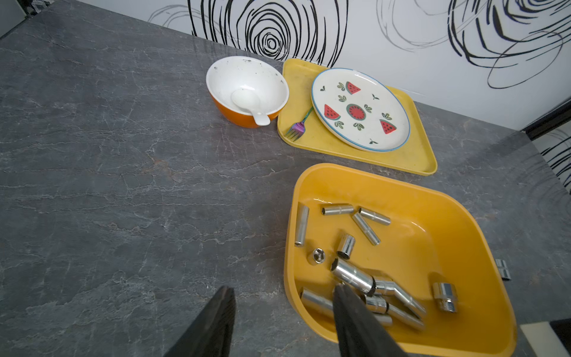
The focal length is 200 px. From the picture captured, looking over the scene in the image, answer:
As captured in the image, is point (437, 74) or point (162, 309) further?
point (437, 74)

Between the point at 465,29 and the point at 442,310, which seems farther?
the point at 465,29

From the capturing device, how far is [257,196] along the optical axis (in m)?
0.270

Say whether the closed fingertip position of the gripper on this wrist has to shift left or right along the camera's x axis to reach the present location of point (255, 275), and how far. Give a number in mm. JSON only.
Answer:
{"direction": "left", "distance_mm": 32}

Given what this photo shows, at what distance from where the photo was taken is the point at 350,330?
7.3 centimetres

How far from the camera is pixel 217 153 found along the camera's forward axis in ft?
0.937

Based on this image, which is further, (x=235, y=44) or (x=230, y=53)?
(x=235, y=44)

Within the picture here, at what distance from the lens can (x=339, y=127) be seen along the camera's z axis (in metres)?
0.359

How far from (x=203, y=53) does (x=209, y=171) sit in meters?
0.249

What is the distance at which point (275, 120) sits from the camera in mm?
344

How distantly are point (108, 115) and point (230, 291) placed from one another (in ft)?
1.027

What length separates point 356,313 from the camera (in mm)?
72

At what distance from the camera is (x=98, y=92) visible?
286 mm

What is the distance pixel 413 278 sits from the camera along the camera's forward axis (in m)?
0.265

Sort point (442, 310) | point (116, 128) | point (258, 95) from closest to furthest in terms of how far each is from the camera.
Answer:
point (442, 310), point (116, 128), point (258, 95)

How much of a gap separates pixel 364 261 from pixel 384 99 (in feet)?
1.088

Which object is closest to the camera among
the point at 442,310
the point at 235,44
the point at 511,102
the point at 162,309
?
the point at 162,309

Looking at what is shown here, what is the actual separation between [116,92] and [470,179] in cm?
63.9

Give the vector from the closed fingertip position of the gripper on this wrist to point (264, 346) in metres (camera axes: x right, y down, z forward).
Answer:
(-0.019, 0.103, 0.101)

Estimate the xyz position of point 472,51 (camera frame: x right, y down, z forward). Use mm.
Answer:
(407, -260, 429)

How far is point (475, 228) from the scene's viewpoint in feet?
0.816

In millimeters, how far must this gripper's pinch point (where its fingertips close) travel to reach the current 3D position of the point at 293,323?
148

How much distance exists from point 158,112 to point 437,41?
553 millimetres

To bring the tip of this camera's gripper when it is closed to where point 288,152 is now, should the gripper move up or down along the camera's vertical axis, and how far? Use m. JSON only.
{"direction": "up", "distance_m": 0.093}

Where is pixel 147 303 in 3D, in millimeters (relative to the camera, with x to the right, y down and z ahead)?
(-130, 110, 191)

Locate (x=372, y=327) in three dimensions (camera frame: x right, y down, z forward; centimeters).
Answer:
(2.9, 4.5, 6.5)

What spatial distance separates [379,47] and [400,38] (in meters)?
0.041
